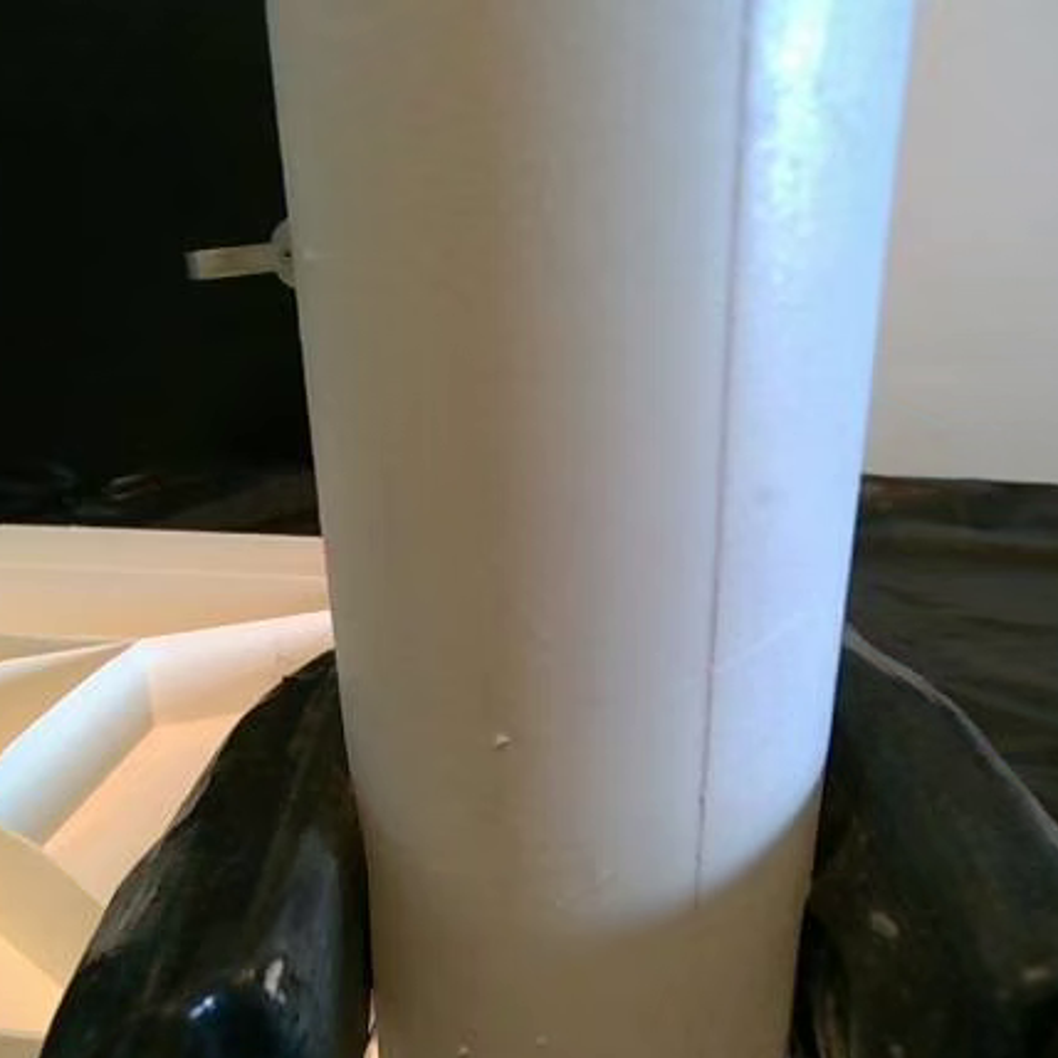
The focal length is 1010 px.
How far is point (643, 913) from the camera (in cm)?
6.5
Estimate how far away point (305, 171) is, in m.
0.060
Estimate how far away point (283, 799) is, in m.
0.066
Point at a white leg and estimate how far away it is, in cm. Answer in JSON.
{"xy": [579, 545], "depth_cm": 5.7}
